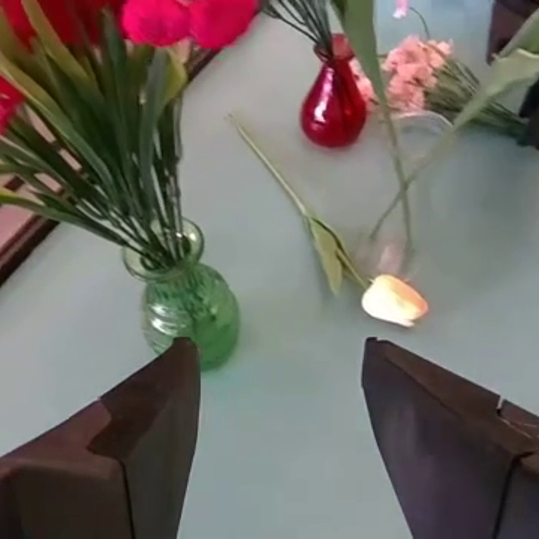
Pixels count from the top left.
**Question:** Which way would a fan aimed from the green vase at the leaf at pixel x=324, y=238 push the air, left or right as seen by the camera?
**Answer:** right

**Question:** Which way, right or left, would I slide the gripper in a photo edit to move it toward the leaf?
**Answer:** right

